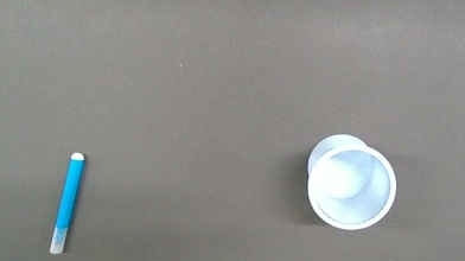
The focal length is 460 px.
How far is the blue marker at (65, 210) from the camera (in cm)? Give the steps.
Real size: about 13.6 cm
Endpoints: (55, 253), (79, 153)
Apparent size = sqrt((79 - 55)^2 + (253 - 153)^2) = 103 px
Distance = focal length * real size / apparent size = 460 * 13.6 / 103 = 60.7 cm
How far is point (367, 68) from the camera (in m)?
0.553
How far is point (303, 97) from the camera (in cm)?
55.9
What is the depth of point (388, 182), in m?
0.485
